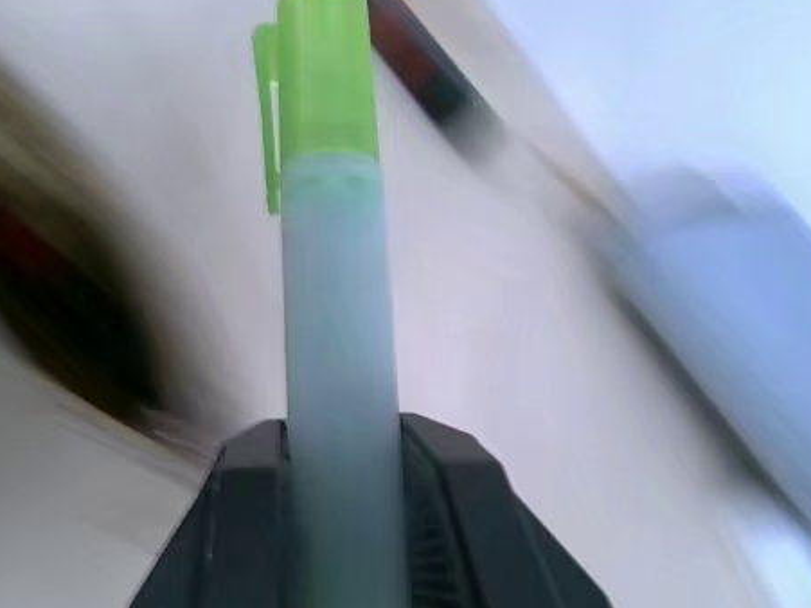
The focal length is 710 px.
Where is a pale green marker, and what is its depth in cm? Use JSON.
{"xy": [315, 56], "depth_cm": 10.6}
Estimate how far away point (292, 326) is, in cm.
9.5
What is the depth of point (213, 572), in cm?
6.4
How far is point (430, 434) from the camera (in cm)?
8.6
